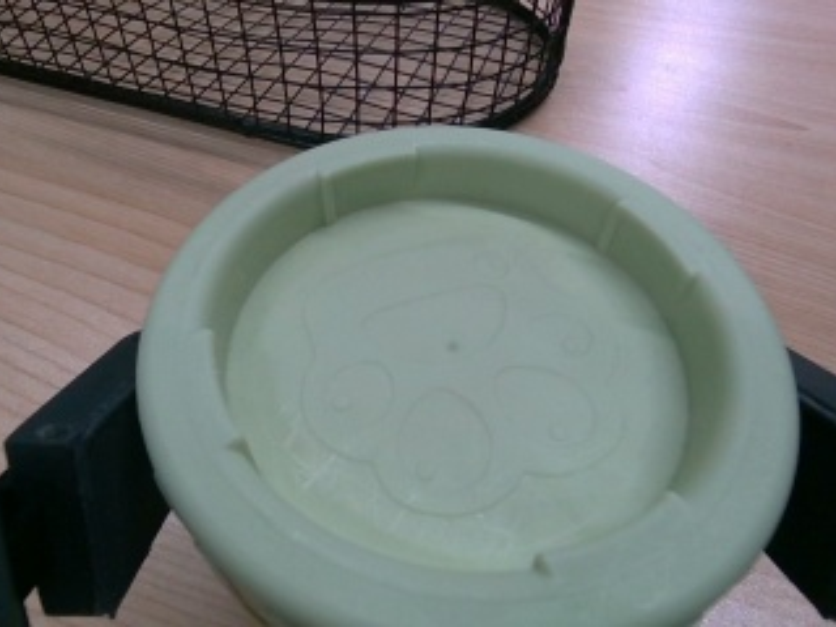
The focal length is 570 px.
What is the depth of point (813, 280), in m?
0.178
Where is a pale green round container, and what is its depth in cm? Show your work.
Location: (468, 398)
Edges: (139, 377), (790, 377)
Span in pixels = 790 - 139 = 651 px
Actual span: about 7.4 cm
Depth = focal length * actual span / span in pixels = 570 * 7.4 / 651 = 6.5 cm
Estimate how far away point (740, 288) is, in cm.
7.2
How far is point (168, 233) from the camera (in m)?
0.184
